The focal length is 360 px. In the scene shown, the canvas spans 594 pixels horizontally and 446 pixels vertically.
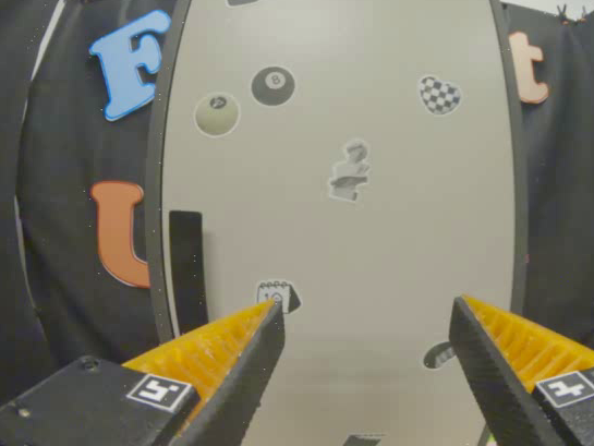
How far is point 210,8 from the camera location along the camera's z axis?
32.5 centimetres

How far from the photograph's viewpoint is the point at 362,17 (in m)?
0.320

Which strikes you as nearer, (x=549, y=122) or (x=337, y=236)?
(x=337, y=236)

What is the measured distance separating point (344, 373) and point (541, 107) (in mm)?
1091

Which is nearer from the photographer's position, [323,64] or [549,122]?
[323,64]

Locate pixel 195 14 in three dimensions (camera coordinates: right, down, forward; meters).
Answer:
(-0.127, -0.258, 0.326)

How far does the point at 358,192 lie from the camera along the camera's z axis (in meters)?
0.332

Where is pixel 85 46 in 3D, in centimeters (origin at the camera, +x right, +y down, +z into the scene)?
(-79.4, -65.7, 95.6)

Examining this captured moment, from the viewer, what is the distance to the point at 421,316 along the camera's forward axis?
33.5 cm

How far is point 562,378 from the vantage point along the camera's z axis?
0.230ft

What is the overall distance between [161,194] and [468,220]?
1.004 ft

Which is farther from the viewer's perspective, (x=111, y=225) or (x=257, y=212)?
(x=111, y=225)

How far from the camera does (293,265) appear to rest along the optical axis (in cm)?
33.7

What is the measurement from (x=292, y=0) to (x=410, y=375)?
0.487m

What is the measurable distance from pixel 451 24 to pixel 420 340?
0.402m

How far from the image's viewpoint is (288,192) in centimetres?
33.4

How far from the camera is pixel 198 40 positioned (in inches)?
12.92
